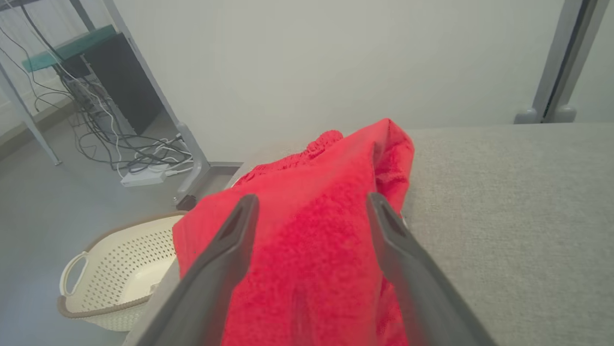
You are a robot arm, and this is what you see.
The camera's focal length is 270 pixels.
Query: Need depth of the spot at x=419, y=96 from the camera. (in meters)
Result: Measured from the camera, the spot at x=419, y=96 is 0.603 m away.
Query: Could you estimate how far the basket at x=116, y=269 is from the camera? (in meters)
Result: The range from the camera to the basket at x=116, y=269 is 0.705 m.
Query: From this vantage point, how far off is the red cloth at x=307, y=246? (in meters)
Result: The red cloth at x=307, y=246 lies at roughly 0.140 m from the camera.
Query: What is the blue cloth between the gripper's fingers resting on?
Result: The cloth is red, resting on a grey surface.
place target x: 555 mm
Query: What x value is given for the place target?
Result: The place target's x value is 555 mm.
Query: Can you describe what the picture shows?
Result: A gripper's two dark fingers are over a crumpled red cloth on a grey surface, with a cream basket to the left and tangled cables on the floor behind.
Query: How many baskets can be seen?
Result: There is one basket.
